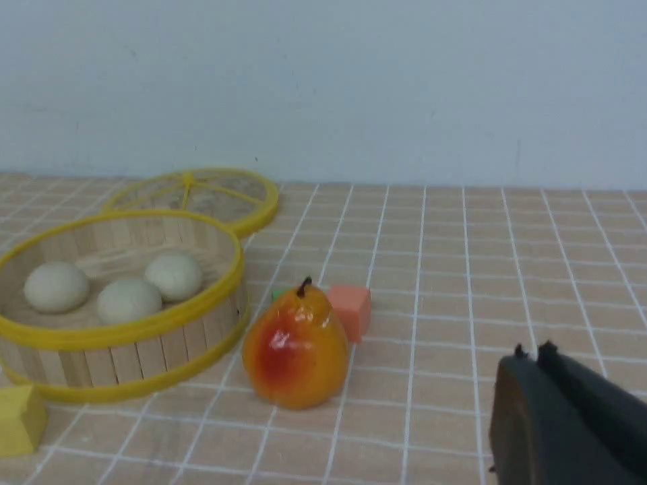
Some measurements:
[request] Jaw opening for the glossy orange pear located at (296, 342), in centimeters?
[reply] around 7.9 cm
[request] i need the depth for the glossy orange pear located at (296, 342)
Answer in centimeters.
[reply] around 42.6 cm
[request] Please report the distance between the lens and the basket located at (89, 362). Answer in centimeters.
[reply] around 46.2 cm
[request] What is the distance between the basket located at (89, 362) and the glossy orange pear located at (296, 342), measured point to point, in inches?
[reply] around 6.3 in
